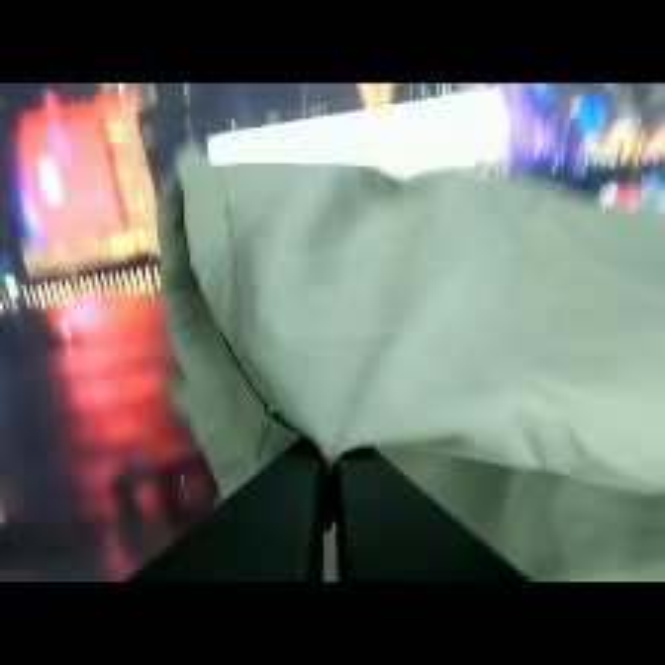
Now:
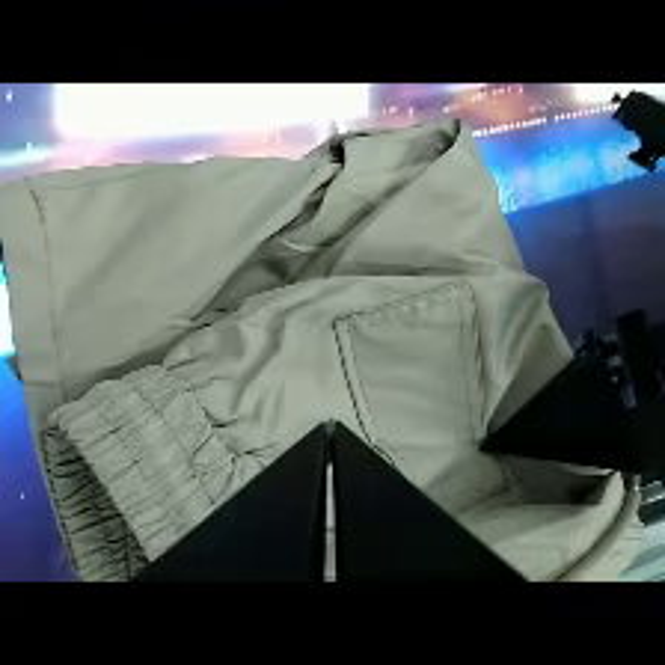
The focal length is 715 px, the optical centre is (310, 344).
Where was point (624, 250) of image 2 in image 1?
out of view
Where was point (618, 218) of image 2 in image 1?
out of view
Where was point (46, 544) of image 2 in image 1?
out of view
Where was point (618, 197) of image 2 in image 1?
out of view
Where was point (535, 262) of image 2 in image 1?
out of view
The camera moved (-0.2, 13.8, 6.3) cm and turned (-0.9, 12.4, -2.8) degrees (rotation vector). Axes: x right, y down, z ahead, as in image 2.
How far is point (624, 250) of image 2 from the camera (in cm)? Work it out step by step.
Match in image 1: out of view, so can't triangulate
Depth by eye ≈ 44.5 cm
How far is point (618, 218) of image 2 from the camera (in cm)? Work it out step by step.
Match in image 1: out of view, so can't triangulate
Depth by eye ≈ 44.4 cm
